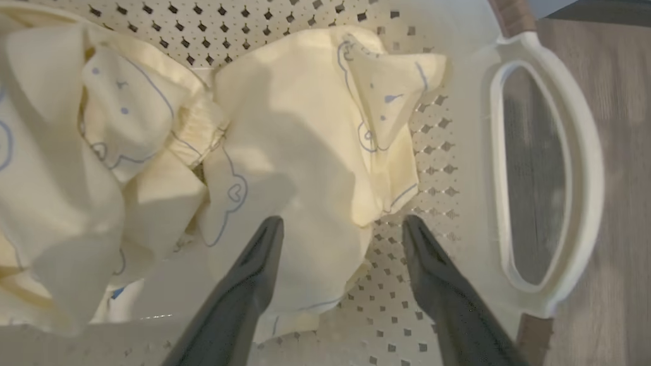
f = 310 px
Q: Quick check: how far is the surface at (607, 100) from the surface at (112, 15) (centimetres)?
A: 58.1 centimetres or so.
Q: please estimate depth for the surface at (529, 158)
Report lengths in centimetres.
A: Close to 36.2 centimetres.
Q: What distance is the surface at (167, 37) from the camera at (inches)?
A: I'd say 6.9 inches.
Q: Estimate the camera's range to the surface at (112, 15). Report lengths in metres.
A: About 0.157 metres from the camera.
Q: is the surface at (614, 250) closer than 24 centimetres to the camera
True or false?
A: false
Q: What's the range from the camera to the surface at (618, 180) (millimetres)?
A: Estimated at 418 millimetres.
